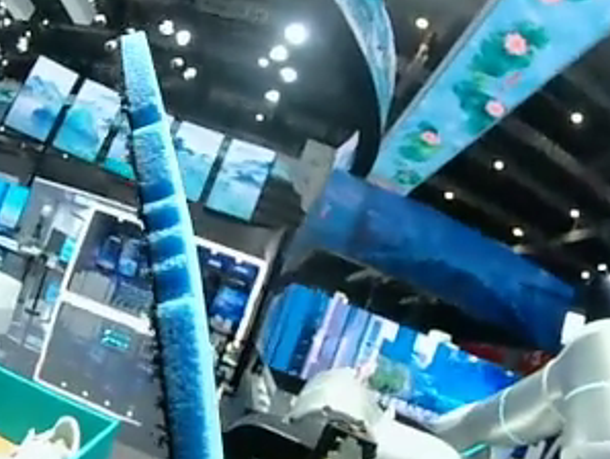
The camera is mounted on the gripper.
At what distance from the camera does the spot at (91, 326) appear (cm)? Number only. 541.8
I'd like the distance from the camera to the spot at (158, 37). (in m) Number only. 5.610
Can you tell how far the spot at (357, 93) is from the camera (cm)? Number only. 557.6
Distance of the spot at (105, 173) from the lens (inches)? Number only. 243.8
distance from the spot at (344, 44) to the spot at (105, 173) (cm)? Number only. 398.8
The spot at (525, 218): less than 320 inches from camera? Yes.
